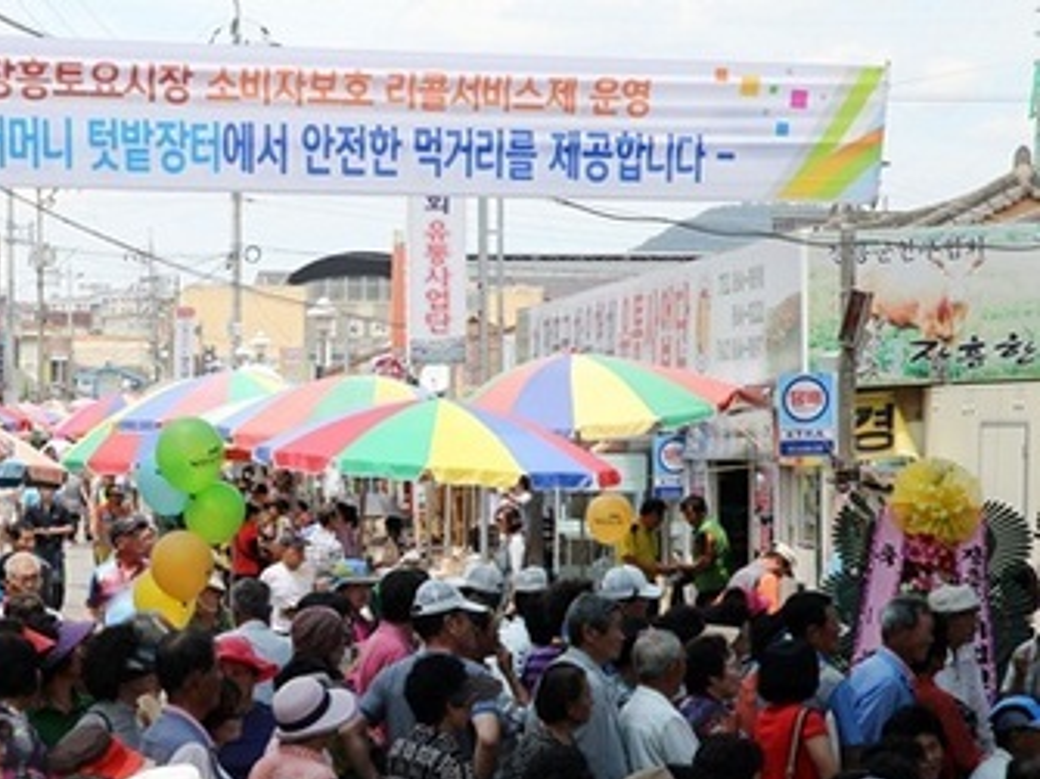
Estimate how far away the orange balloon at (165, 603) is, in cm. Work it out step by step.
Edges: (133, 585), (190, 621)
True size ≈ 36.1 cm
Size in pixels = sqrt((190 - 133)^2 + (621 - 585)^2) = 67 px
Focal length ≈ 2590 px
Depth = focal length * true size / size in pixels = 2590 * 36.1 / 67 = 1395.5 cm
